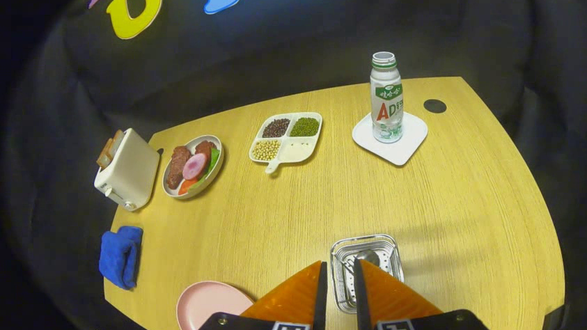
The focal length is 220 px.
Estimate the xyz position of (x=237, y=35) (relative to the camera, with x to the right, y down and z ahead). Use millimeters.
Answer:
(-174, -390, 492)

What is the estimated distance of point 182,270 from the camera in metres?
0.369

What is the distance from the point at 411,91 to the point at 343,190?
14.14 inches

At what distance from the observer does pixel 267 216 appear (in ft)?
1.282

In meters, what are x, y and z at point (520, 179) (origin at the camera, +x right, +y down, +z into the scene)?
(0.402, 0.029, 0.245)

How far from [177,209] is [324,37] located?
0.599 meters

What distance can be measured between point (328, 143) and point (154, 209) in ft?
1.617

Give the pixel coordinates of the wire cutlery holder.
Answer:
(347,275)

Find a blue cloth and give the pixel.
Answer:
(122,255)

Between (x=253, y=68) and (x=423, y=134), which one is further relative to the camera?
(x=253, y=68)

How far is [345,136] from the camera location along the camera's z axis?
45.5 cm

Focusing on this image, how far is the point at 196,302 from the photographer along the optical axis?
1.006 ft

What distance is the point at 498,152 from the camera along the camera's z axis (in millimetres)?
298

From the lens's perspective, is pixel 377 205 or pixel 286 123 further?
pixel 286 123

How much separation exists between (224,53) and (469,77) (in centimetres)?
71.3

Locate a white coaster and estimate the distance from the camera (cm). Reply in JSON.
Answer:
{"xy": [408, 145], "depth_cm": 38.0}

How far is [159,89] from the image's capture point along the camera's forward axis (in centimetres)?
64.7

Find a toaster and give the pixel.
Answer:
(127,169)

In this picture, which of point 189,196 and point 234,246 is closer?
point 234,246

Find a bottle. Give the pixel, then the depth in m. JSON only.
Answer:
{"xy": [387, 97], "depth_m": 0.321}

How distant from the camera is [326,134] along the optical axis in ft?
1.567

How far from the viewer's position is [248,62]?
0.562 meters

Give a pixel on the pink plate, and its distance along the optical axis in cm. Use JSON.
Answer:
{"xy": [210, 305], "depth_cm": 29.7}
